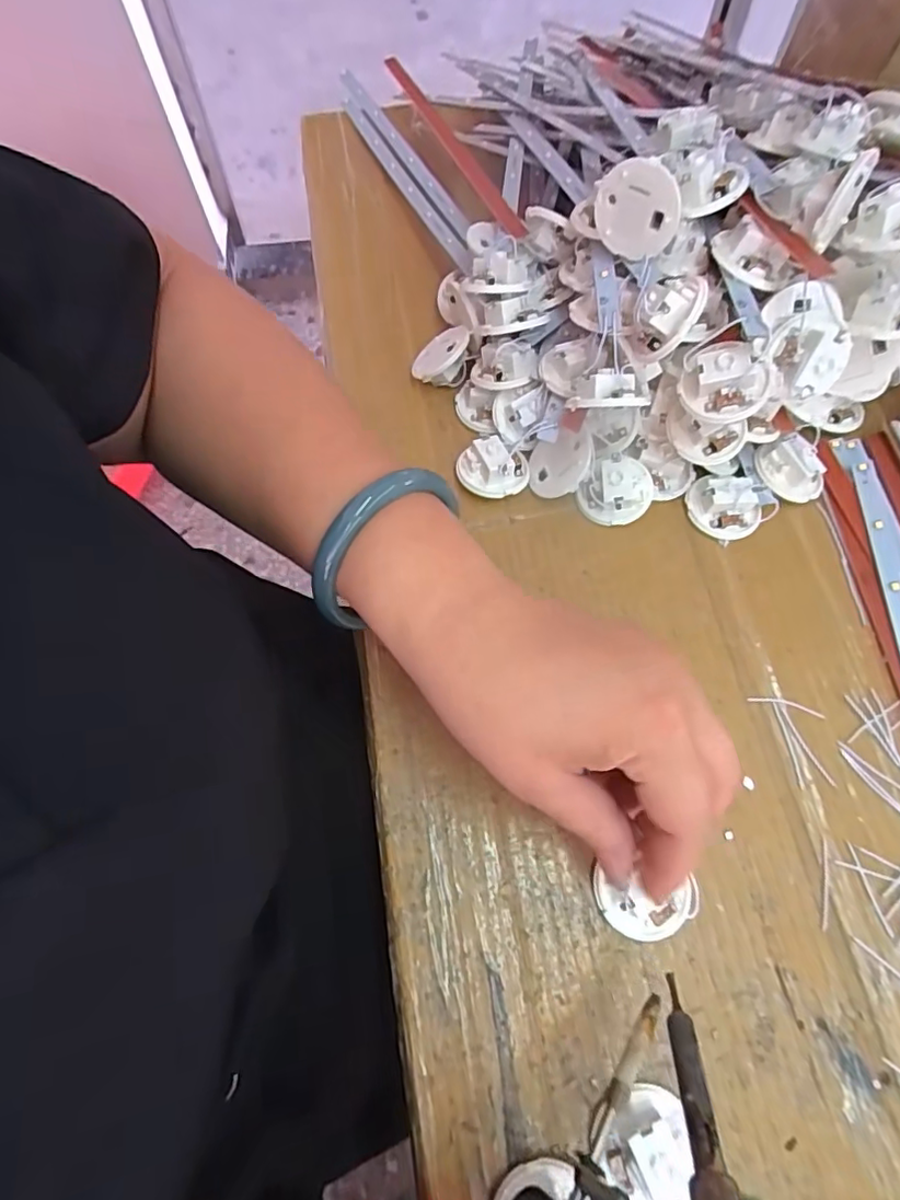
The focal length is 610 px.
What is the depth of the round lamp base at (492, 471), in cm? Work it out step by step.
Edge pixels: (455, 469), (529, 469)
Actual size ~ 3.9 cm
Size in the image = 529 - 455 = 74 px
Depth = focal length * actual size / size in the image = 610 * 3.9 / 74 = 32.1 cm
